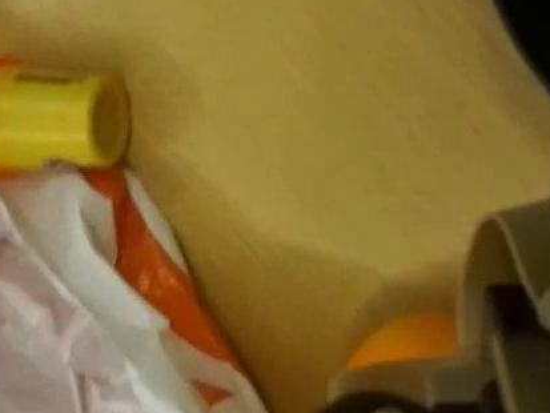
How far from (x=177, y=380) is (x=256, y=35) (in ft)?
0.460

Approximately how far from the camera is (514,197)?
0.365 m

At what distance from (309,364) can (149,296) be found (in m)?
0.075

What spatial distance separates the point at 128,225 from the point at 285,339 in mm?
84

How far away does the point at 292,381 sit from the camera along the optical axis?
17.02 inches

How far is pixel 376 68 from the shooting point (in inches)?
14.88

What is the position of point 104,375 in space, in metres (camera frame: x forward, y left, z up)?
(0.433, 0.073, -0.073)

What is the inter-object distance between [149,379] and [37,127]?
11.4 centimetres

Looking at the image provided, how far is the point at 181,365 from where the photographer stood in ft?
1.321

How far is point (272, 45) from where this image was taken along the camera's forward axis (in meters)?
0.396

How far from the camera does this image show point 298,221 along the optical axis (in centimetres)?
41.0

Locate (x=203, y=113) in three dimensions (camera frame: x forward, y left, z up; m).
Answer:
(0.419, 0.030, 0.039)

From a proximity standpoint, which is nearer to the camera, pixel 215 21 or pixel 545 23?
pixel 545 23

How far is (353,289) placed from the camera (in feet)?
1.335

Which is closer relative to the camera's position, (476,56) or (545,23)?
(545,23)

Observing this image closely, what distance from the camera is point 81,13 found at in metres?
0.433

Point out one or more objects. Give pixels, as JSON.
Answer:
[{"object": "orange", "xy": [406, 340]}]
